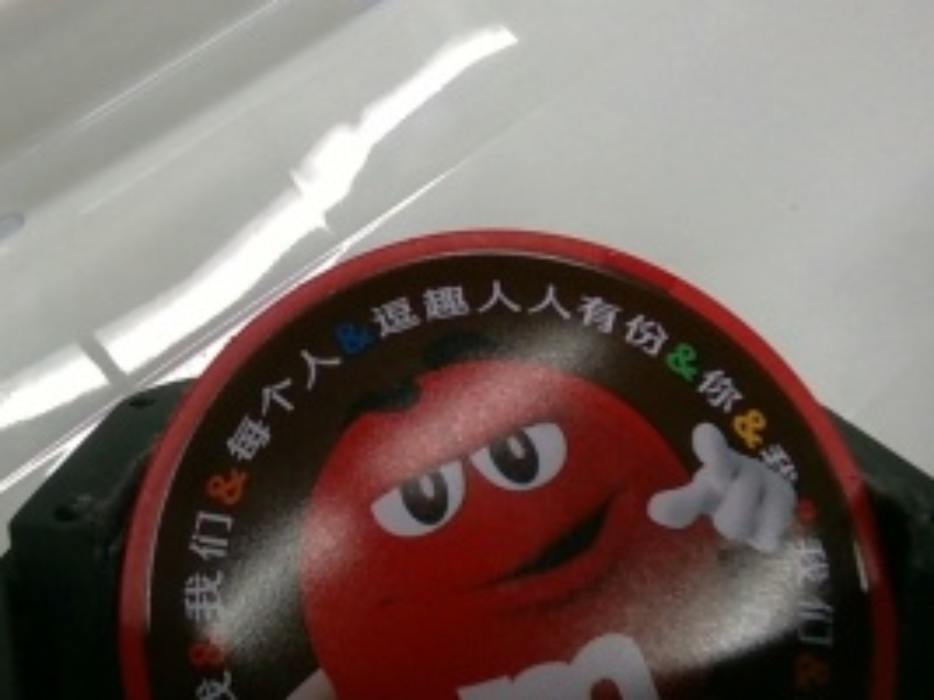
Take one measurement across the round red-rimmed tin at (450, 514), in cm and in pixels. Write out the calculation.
True span ≈ 6.7 cm
Edges: (134, 514), (869, 514)
Span in pixels = 869 - 134 = 735 px
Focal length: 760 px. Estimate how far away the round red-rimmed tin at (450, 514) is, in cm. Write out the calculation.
Distance = focal length * true span / span in pixels = 760 * 6.7 / 735 = 6.9 cm
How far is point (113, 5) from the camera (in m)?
0.132
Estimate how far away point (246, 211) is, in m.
0.154
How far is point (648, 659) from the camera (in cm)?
6.6
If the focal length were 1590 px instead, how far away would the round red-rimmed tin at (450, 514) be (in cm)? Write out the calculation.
Distance = focal length * true span / span in pixels = 1590 * 6.7 / 735 = 14.5 cm
